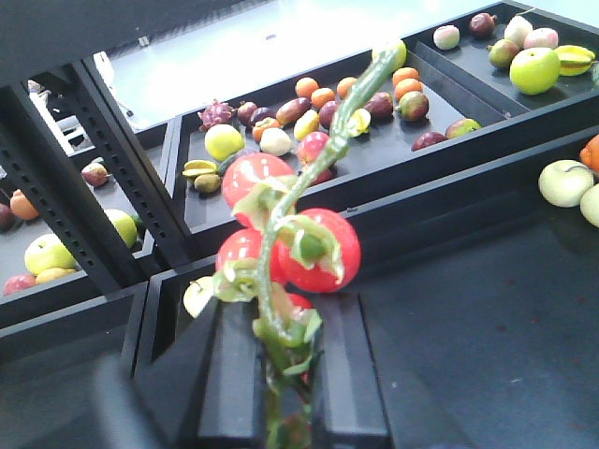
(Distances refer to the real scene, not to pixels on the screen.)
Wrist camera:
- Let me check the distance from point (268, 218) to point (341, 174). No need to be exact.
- about 104 centimetres
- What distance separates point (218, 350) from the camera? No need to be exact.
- about 9 centimetres
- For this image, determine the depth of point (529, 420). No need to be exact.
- about 57 centimetres
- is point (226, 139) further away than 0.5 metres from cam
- yep
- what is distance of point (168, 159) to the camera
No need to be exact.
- about 133 centimetres
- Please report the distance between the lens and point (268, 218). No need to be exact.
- about 11 centimetres
